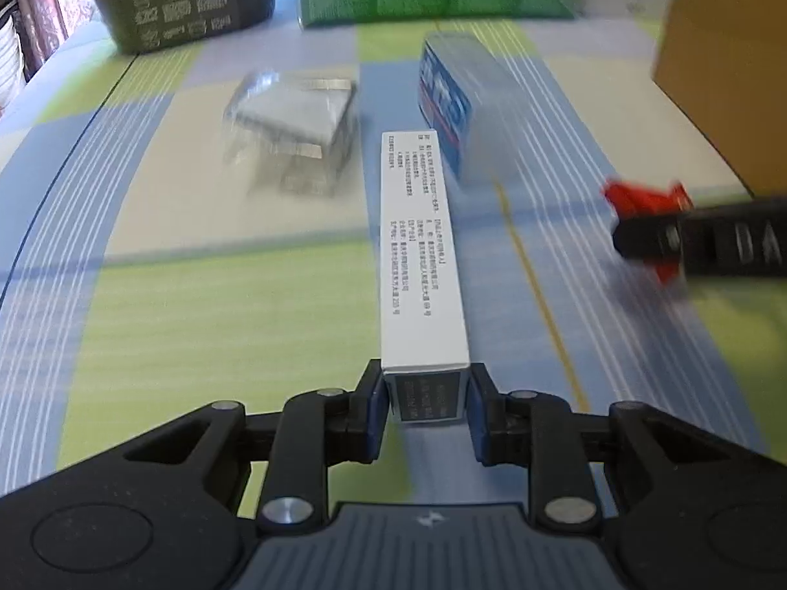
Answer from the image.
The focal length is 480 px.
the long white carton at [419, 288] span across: 2.4 cm
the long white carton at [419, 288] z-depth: 14.5 cm
